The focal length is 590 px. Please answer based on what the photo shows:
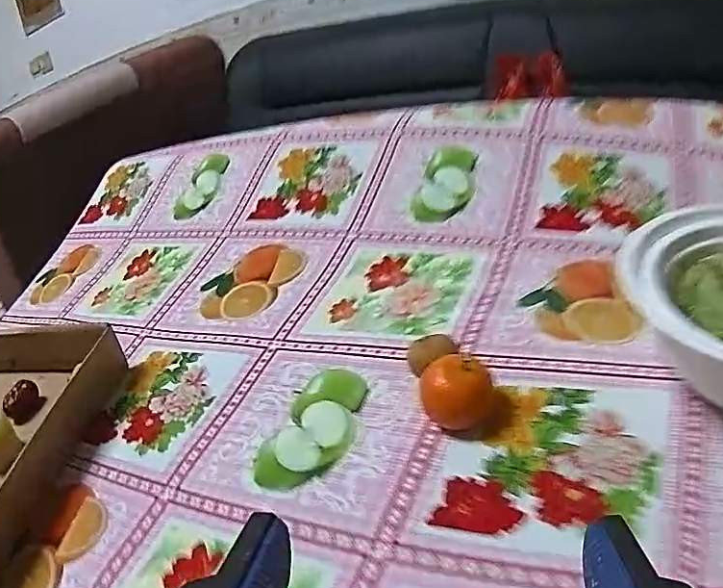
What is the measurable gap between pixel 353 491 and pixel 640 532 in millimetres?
127

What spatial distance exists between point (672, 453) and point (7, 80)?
3137 mm

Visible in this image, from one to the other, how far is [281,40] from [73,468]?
63.23 inches

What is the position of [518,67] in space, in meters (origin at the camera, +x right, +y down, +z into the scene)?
(0.337, -0.518, 1.235)

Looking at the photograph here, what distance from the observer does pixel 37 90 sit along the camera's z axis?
238.9 centimetres

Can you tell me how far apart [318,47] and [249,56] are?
252 mm

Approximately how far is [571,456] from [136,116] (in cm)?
165.0

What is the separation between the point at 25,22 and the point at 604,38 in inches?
94.56

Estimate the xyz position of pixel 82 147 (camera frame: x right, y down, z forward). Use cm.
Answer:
(-75.3, -40.7, 143.5)

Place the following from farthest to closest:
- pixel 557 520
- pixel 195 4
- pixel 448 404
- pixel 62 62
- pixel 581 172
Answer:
pixel 62 62 → pixel 195 4 → pixel 581 172 → pixel 448 404 → pixel 557 520

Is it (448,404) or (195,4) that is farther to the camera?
(195,4)

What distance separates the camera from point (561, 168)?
1.420 ft

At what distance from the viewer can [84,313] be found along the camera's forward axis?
478mm

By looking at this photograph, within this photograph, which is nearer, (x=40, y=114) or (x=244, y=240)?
(x=244, y=240)

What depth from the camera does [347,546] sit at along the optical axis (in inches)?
9.05

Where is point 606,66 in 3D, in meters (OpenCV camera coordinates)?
(0.541, -0.539, 1.210)

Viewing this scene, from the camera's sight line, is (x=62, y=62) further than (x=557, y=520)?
Yes

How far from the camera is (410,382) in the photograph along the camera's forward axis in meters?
0.309

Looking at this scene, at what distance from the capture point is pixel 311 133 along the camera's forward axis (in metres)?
0.555

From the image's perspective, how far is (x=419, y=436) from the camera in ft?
0.903

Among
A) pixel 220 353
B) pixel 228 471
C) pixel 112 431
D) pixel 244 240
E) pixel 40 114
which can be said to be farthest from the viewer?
pixel 40 114

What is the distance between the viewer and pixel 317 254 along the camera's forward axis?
1.466 feet

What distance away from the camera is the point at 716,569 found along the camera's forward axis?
173mm
